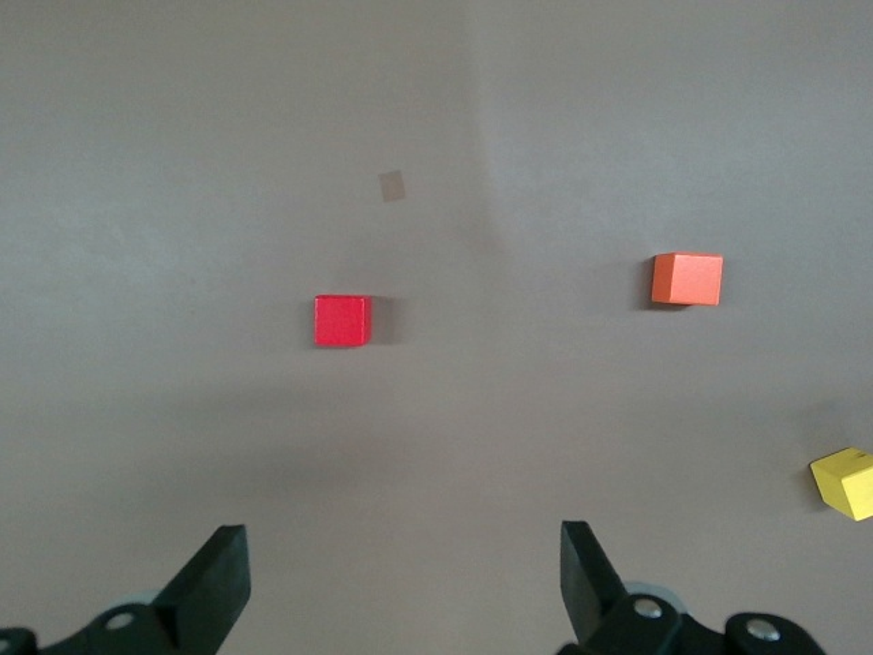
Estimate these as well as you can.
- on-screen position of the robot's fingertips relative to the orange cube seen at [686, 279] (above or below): below
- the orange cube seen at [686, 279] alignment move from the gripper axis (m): right: 0.247, then up: 0.084
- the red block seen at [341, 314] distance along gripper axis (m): 0.361
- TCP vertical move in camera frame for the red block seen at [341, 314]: up
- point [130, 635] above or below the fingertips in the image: below
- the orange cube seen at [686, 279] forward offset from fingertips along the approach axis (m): 0.354
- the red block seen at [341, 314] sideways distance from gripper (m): left: 0.088
